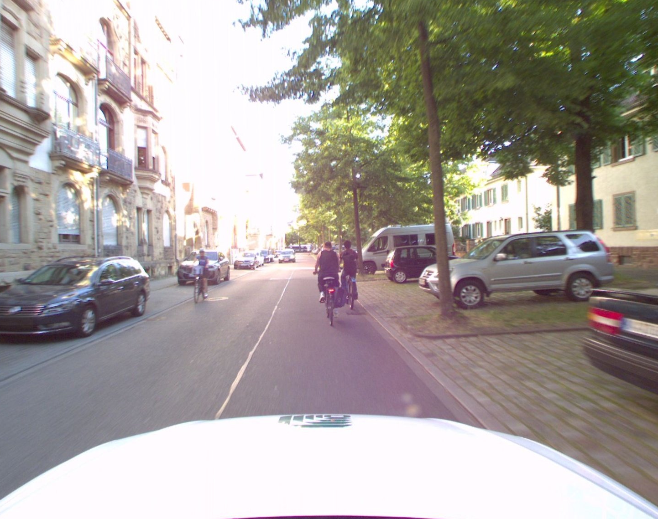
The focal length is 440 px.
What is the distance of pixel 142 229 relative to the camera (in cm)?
2155

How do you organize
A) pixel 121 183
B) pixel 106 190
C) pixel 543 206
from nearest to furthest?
pixel 106 190
pixel 121 183
pixel 543 206

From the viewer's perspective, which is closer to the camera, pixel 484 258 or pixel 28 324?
pixel 28 324

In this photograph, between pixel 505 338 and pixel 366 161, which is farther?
pixel 366 161

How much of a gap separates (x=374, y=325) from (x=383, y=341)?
1756 millimetres

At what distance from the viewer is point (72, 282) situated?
32.6 ft

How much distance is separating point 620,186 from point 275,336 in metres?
18.3

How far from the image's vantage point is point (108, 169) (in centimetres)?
1883

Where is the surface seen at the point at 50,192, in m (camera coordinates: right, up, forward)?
(-8.86, 2.11, 13.54)

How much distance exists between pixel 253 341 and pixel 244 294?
8.17 meters

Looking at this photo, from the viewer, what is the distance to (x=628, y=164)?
1902cm

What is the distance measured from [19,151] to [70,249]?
3956mm

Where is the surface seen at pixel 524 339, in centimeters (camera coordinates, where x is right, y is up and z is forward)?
(295, -119, 693)

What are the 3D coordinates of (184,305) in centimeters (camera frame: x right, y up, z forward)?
(-437, -133, 1308)

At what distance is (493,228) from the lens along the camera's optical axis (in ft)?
128

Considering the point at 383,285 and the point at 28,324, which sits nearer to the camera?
the point at 28,324

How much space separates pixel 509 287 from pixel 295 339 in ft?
18.2

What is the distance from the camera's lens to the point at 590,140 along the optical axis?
15.2 metres

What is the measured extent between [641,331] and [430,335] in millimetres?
3924

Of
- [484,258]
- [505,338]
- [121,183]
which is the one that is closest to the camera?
[505,338]

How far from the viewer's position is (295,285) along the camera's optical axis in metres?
18.7

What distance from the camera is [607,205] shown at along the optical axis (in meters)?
20.4

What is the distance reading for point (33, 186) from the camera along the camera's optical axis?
41.7ft
